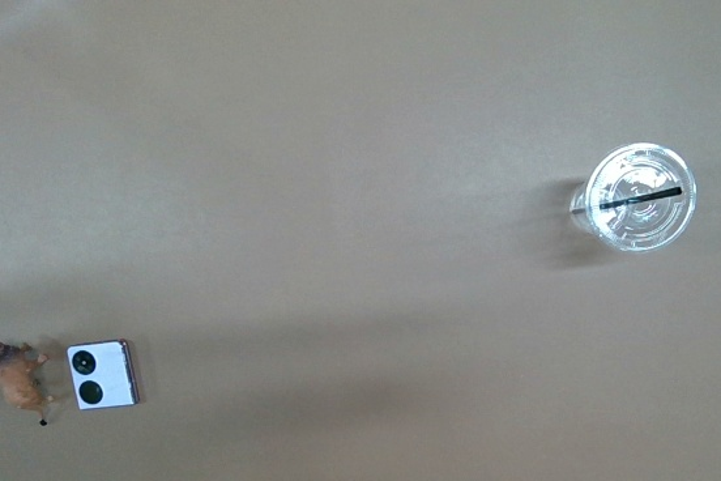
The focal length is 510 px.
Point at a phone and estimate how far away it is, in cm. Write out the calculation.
Position in the image: (103, 374)
Edges: (97, 341), (108, 408)
Span in pixels = √((108 − 97)² + (408 − 341)²) = 68 px
True span ≈ 8.7 cm
Distance = focal length × true span / span in pixels = 510 × 8.7 / 68 = 65.2 cm
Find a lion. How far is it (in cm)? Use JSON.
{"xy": [20, 379], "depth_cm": 62.2}
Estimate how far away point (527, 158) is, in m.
0.586
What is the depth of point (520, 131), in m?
0.582
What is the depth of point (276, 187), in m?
0.606
